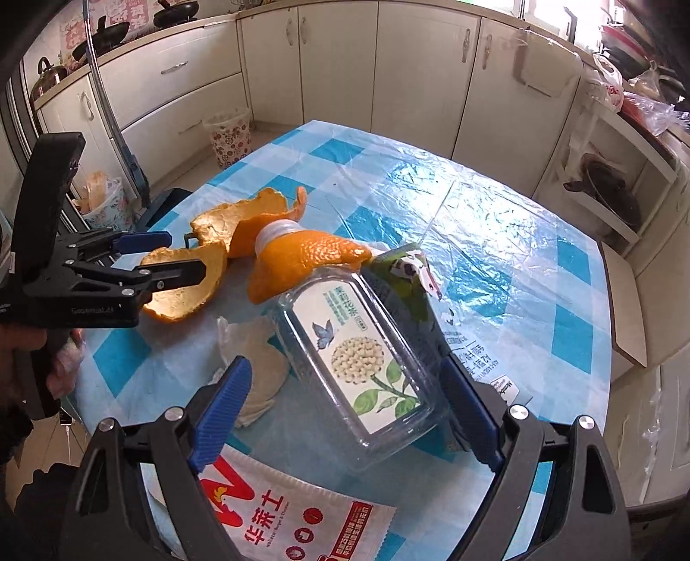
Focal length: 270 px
Prompt: depth from camera for the spot at pixel (x=263, y=132)
(in inches)
Response: 49 inches

Prompt: Tell me the distance from the viewpoint to the spot at pixel (x=364, y=381). (in inches)
Response: 4 inches

Prompt: The spot at pixel (x=364, y=229) is how far from the spot at pixel (x=263, y=132)? (in inches)
Response: 55 inches

Prompt: What's the distance from my viewpoint to the spot at pixel (x=403, y=64)? (in inches)
Response: 28 inches

Prompt: Let me know how far beyond the spot at pixel (x=364, y=229) the spot at pixel (x=543, y=146) sits along the viewing direction. (in inches)
Response: 16 inches

Prompt: Which of these two is further from the camera: the spot at pixel (x=272, y=239), the spot at pixel (x=490, y=250)?
Response: The spot at pixel (x=490, y=250)

